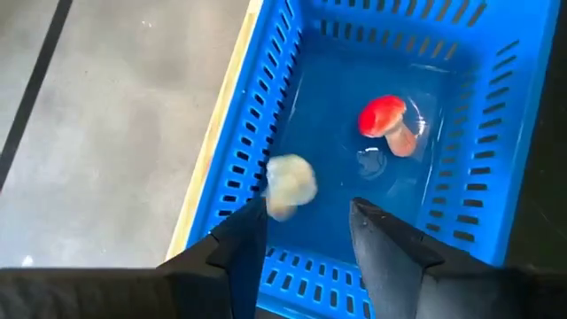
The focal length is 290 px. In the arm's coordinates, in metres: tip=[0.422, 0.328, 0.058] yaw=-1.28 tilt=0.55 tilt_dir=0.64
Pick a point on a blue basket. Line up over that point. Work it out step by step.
Blue basket: pixel (267, 142)
Where the gripper would land: (322, 211)
Offset right in the image ~ -0.029 m
Offset up in the image ~ 0.037 m
Image right, in the arm's axes = (cos(yaw), sin(yaw)) = (cos(-1.28), sin(-1.28)) = (0.287, -0.958)
Image up, in the arm's axes = (-sin(yaw), cos(yaw)) = (0.958, 0.287)
Move = offset right * image right + offset up * image up = -0.029 * (0.287, -0.958) + 0.037 * (0.958, 0.287) = (0.027, 0.038) m
New position = tip + move = (0.422, 0.328) + (0.027, 0.038) = (0.449, 0.366) m
Distance to move = sqrt(0.027**2 + 0.038**2) = 0.047 m
Lined up to begin with (within 0.02 m)? 0.047 >= 0.02, so no
